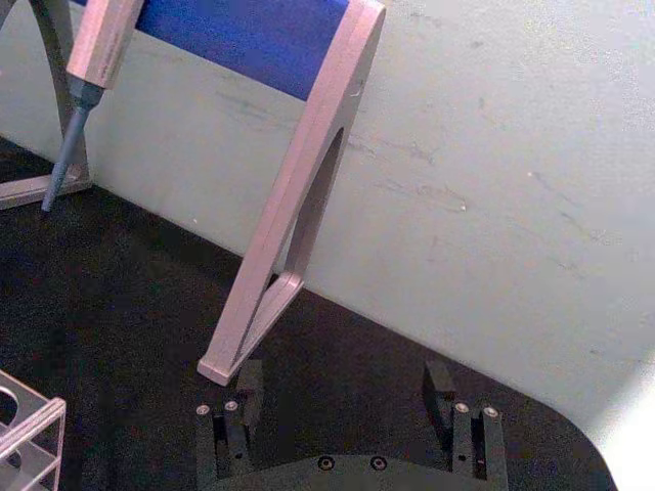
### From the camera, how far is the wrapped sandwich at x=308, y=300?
No wrapped sandwich in view, so I can't say.

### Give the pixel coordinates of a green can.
This image doesn't seem to have a green can in it.

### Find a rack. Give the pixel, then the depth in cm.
x=30, y=428, 15.9 centimeters

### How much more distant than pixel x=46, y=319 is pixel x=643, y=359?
Taking pixel x=46, y=319 as the reference, pixel x=643, y=359 is farther away by 9.3 centimeters.

